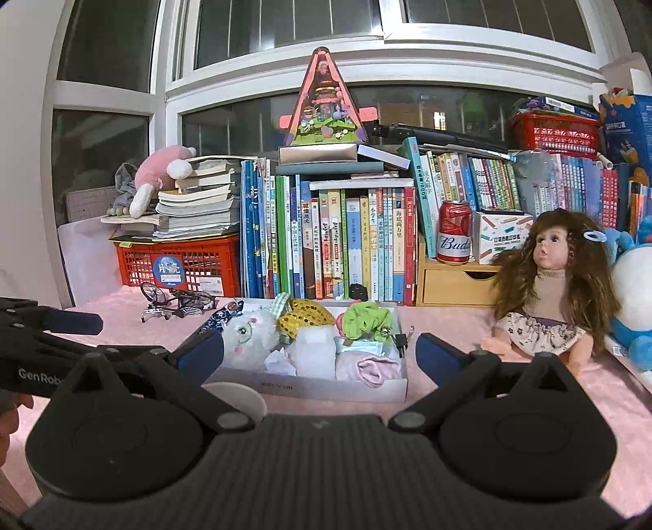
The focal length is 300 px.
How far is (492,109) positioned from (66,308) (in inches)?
47.25

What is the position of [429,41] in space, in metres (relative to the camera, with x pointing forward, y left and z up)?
(0.558, -0.257, 0.523)

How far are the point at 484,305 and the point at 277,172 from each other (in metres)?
0.485

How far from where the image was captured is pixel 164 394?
65mm

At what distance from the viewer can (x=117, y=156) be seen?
0.685 m

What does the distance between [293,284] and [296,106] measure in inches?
15.39

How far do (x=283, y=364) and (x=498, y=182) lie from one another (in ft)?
1.737

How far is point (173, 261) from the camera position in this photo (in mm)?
642

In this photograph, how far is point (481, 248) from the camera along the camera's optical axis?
0.515m

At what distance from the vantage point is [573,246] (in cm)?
33.2

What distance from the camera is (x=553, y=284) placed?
0.354 metres

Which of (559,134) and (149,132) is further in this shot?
(149,132)

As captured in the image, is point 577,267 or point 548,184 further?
point 548,184

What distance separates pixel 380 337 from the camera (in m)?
0.399

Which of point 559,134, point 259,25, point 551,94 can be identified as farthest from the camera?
point 259,25

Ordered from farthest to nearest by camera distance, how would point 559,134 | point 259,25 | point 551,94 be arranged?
point 259,25 > point 551,94 > point 559,134

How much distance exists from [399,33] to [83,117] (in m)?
0.818

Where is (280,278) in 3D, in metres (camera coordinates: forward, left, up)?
(0.639, 0.087, -0.039)

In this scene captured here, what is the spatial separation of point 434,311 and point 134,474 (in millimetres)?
556

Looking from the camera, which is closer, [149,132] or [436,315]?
[436,315]

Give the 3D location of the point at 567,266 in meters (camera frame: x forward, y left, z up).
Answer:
(0.340, -0.361, -0.009)

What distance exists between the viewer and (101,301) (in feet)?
1.961

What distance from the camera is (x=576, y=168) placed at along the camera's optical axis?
0.449 m
